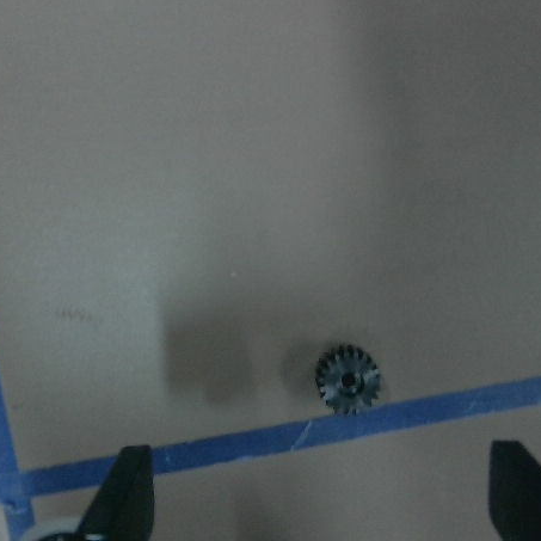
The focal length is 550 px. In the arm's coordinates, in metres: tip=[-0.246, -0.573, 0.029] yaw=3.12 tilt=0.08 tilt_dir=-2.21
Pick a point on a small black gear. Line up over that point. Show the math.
Small black gear: pixel (346, 370)
Going straight down, the gripper lands at: (305, 413)
Error right in the picture ~ 0.014 m
Error up in the picture ~ 0.016 m
Picture right, in the arm's axes = (cos(yaw), sin(yaw)) = (cos(3.12), sin(3.12)) = (-1.000, 0.022)
Picture up, in the arm's axes = (-sin(yaw), cos(yaw)) = (-0.022, -1.000)
Move = error right * picture right + error up * picture up = 0.014 * (-1.000, 0.022) + 0.016 * (-0.022, -1.000) = (-0.014, -0.016) m
Goal = tip + move = (-0.246, -0.573) + (-0.014, -0.016) = (-0.260, -0.589) m
Length of the move = sqrt((-0.014)**2 + (-0.016)**2) = 0.021 m
Lined up already (within 0.02 m)? 0.021 >= 0.02, so no
